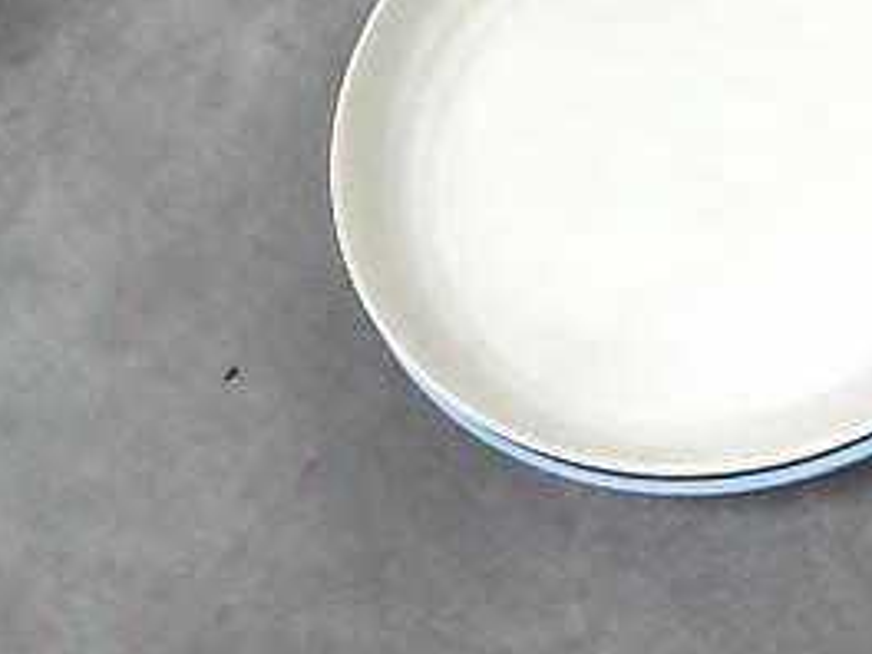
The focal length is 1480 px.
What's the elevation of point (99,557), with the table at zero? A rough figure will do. ~0 mm
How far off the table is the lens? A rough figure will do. ~357 mm
